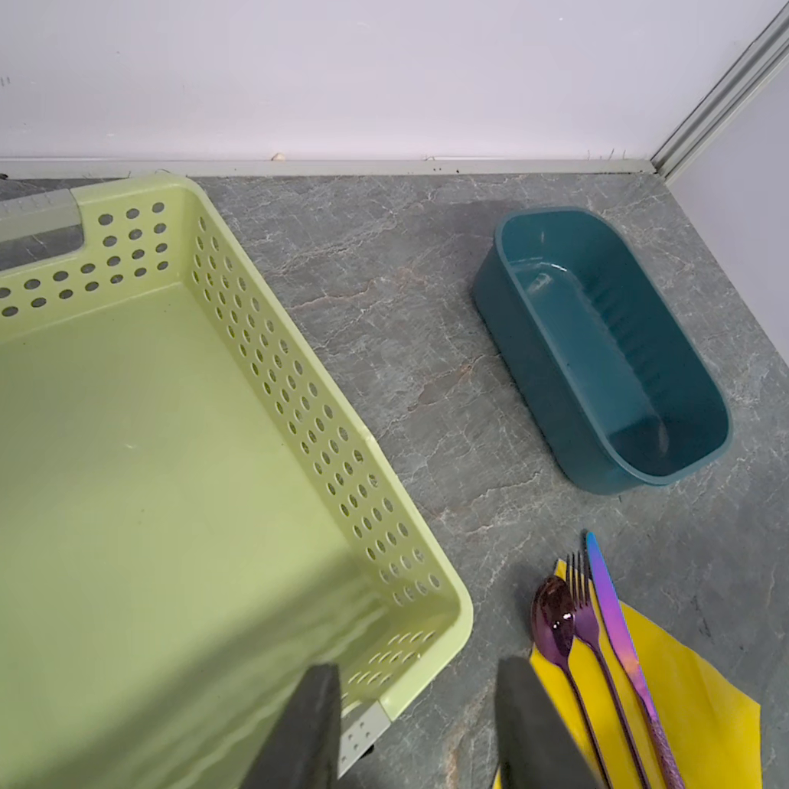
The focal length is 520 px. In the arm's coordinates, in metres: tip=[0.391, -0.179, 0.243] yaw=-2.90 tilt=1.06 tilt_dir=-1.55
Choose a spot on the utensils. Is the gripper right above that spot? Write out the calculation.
Utensils: pixel (586, 623)
Where the gripper would land: (250, 729)
Gap right in the picture ≈ 0.228 m
Gap up in the picture ≈ 0.061 m
Picture right, in the arm's axes = (cos(yaw), sin(yaw)) = (cos(-2.90), sin(-2.90)) = (-0.971, -0.239)
Picture up, in the arm's axes = (-sin(yaw), cos(yaw)) = (0.239, -0.971)
Move = gap right × picture right + gap up × picture up = 0.228 × (-0.971, -0.239) + 0.061 × (0.239, -0.971) = (-0.207, -0.114) m
New position = tip + move = (0.391, -0.179) + (-0.207, -0.114) = (0.184, -0.293) m
Length of the move = √((-0.207)² + (-0.114)²) = 0.236 m
Lined up (within 0.02 m)? 0.236 ≥ 0.02, so no
